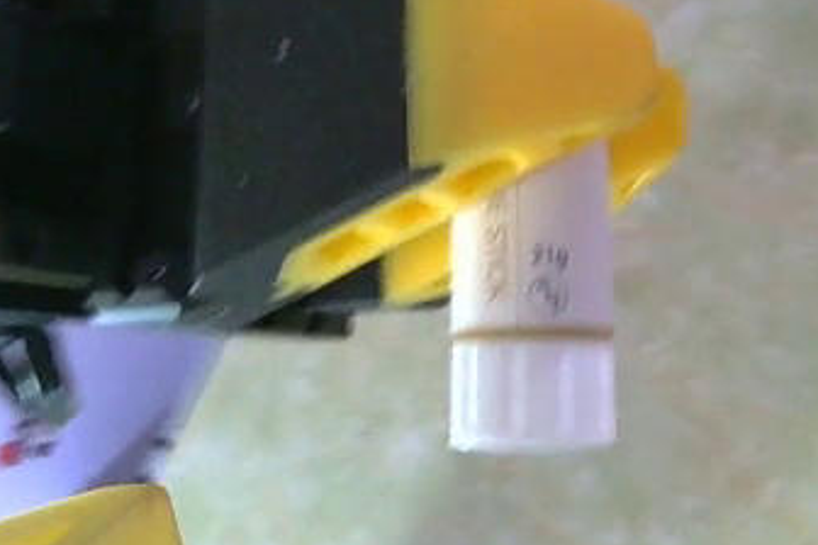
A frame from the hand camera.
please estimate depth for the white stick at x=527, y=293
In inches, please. 5.4
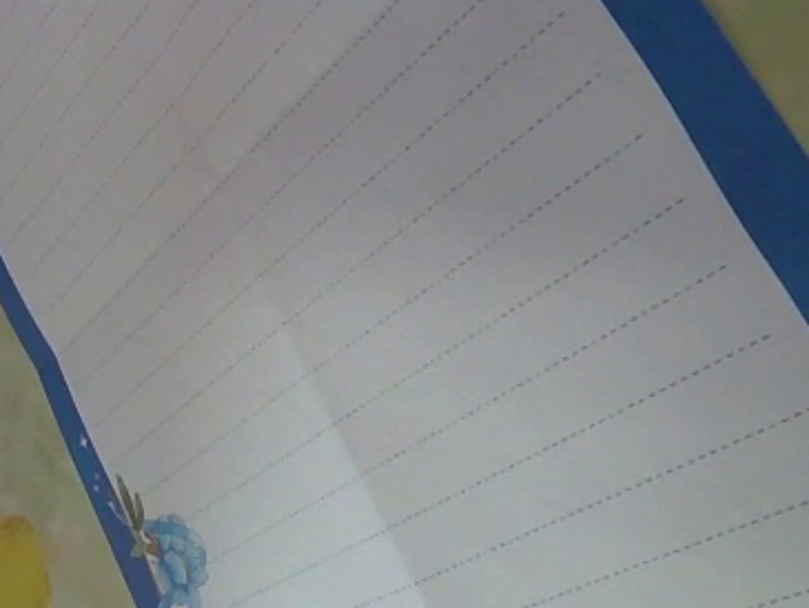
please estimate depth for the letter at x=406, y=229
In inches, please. 5.1
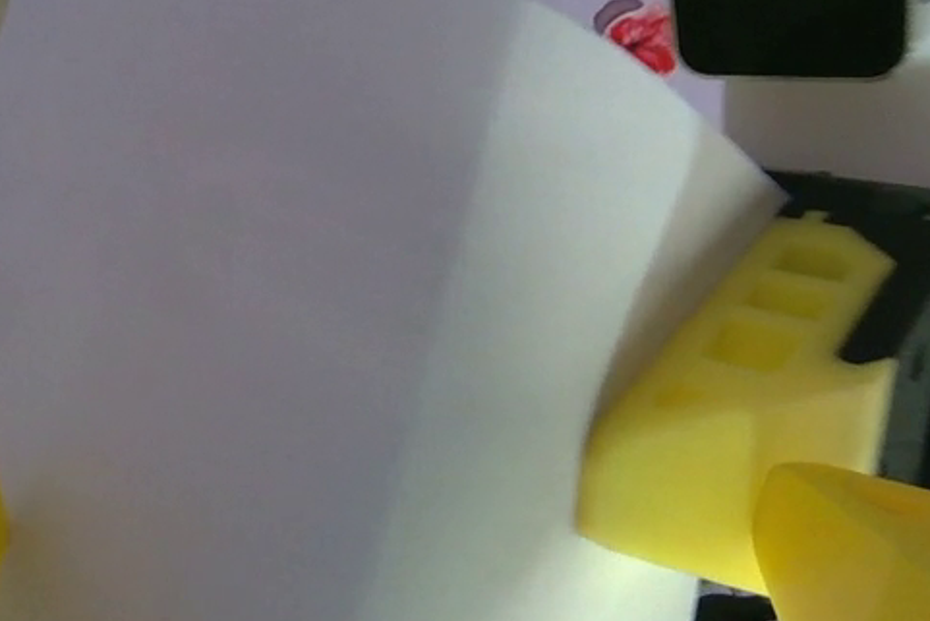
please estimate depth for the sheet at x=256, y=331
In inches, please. 3.3
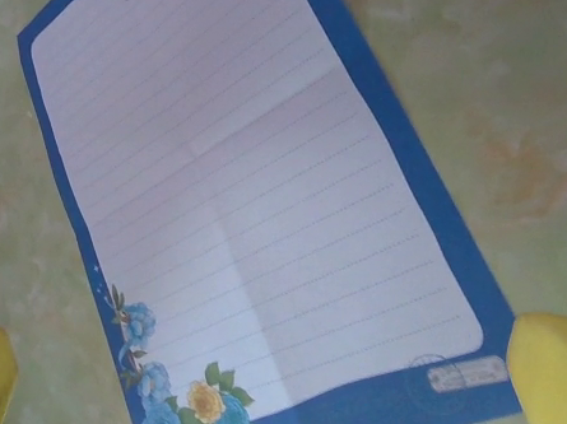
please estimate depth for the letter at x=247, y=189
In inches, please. 7.9
